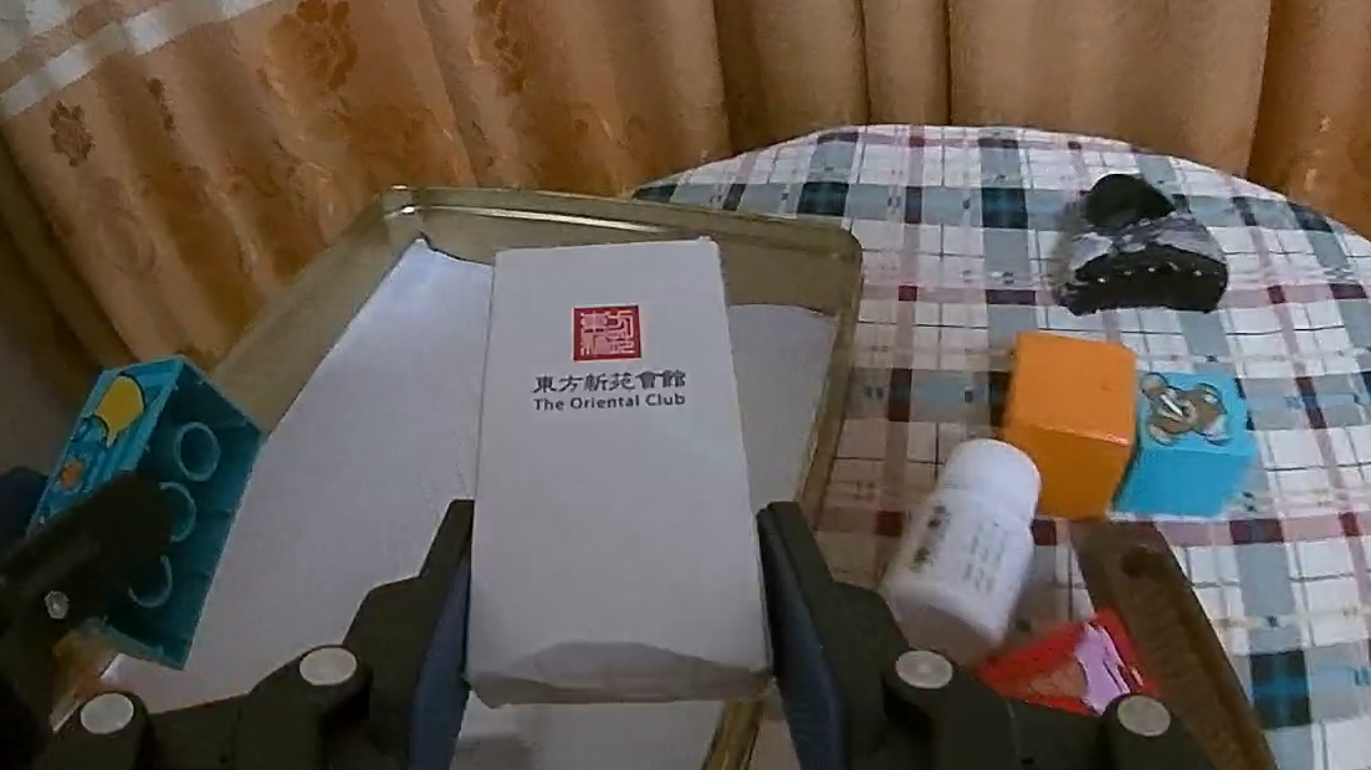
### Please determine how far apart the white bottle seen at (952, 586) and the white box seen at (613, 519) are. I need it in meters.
0.101 m

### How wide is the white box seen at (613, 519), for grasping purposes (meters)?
0.039 m

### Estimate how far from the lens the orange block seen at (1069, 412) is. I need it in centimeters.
18.0 cm

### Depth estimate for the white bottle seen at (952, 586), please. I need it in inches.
6.2 in

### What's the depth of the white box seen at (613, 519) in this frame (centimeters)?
10.4 cm

